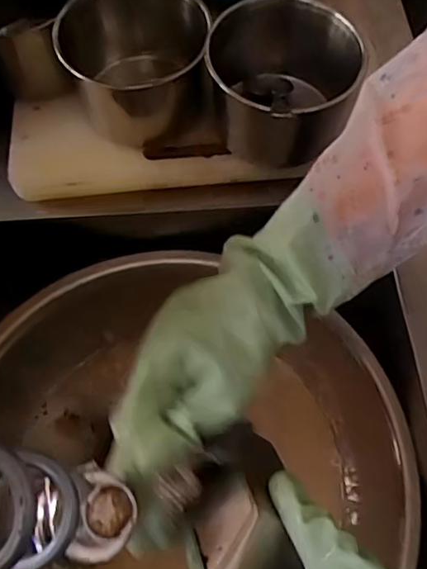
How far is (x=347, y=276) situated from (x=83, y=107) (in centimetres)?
29.5

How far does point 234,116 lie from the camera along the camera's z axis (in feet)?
1.506

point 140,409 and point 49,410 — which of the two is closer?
point 140,409

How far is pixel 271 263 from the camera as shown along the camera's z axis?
1.071 feet

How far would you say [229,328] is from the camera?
32.3cm

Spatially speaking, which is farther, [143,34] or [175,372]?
[143,34]

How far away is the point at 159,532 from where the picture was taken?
32.3 centimetres

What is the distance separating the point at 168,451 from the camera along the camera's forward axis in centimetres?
31.2

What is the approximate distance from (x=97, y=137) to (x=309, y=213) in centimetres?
25.0

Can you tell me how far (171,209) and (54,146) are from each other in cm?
11.5

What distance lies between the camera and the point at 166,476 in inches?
12.14

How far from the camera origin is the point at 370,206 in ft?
1.147

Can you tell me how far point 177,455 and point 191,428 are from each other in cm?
1.6

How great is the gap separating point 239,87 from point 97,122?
133 millimetres

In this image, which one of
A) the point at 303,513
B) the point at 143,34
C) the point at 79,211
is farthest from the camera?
the point at 143,34

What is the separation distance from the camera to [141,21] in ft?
1.753

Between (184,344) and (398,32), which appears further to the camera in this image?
(398,32)

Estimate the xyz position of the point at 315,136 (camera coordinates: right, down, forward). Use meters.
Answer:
(0.087, -0.126, 0.479)

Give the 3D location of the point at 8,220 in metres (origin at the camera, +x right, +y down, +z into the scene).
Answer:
(-0.180, -0.057, 0.495)

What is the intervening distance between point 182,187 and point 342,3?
26.8cm

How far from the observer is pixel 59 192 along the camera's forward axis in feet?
1.572

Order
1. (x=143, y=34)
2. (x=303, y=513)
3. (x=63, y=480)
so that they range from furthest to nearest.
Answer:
(x=143, y=34) → (x=303, y=513) → (x=63, y=480)

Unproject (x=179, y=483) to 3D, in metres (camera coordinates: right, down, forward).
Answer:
(-0.018, 0.108, 0.307)
